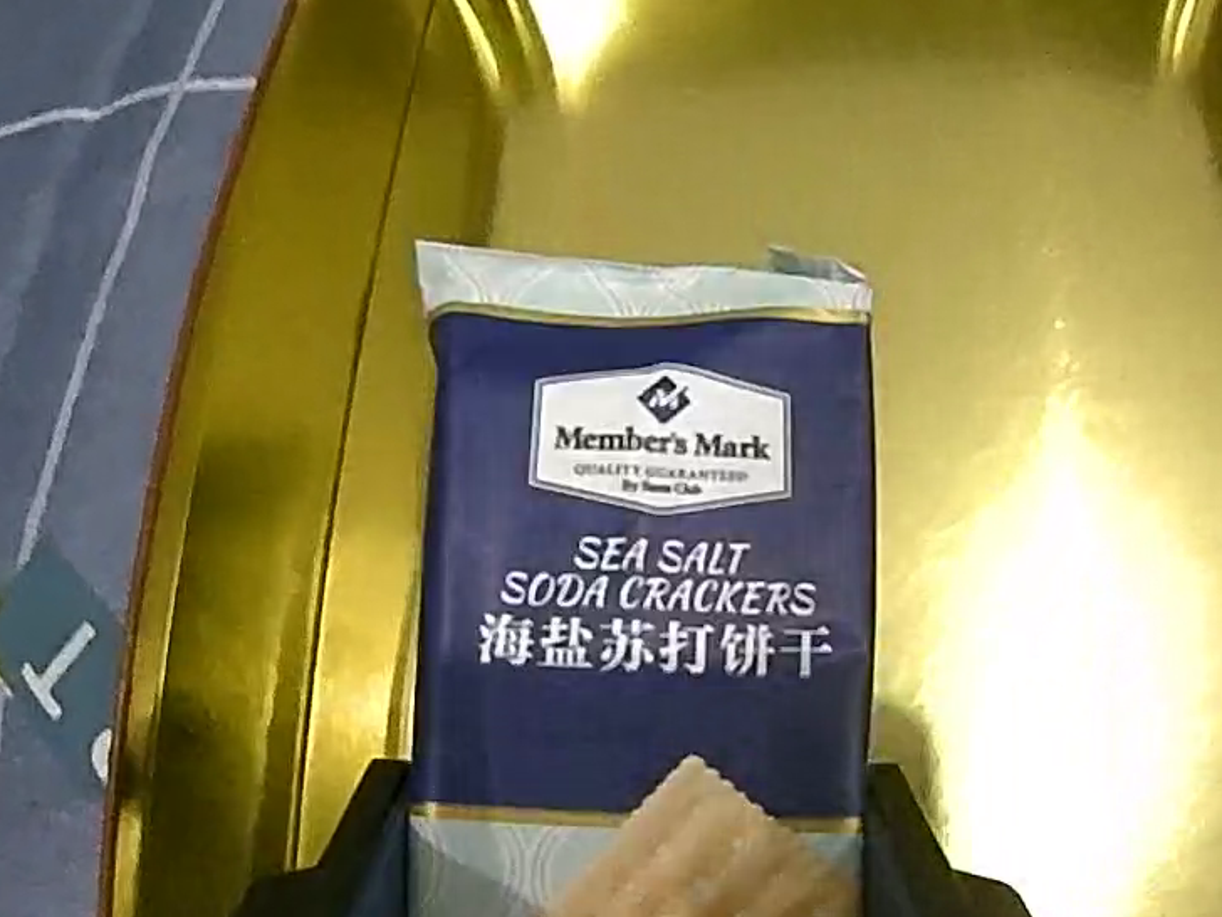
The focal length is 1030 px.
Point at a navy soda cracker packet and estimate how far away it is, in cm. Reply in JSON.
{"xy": [645, 625], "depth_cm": 11.1}
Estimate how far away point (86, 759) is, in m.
0.164
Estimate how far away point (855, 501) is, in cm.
11.5
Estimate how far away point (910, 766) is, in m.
0.139
